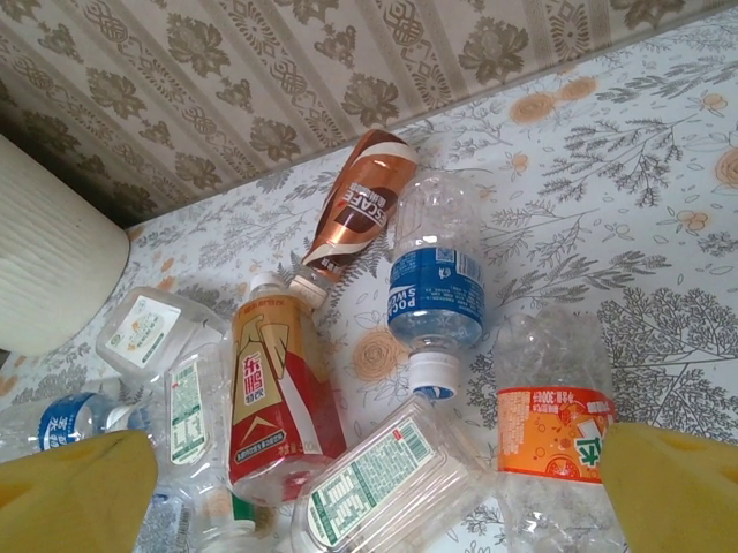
If the orange-label bottle @ <555, 431> were mistakenly moved to exactly where the blue-label bottle @ <436, 282> is, would it shift to the left or right? Answer: left
Suppose a depth sensor's output is colored so far things are bright and near things are dark. Which of the orange-label bottle @ <555, 431> or the copper-brown bottle @ <363, 202> shows up brighter? Answer: the copper-brown bottle
For someone behind the camera facing the same way, is the orange-label bottle @ <555, 431> on their left-hand side? Answer: no
If the red-and-gold bottle @ <277, 398> were nudged slightly to the left in the image, would the gap between it and the blue-label bottle @ <436, 282> in the photo shrink? Answer: no
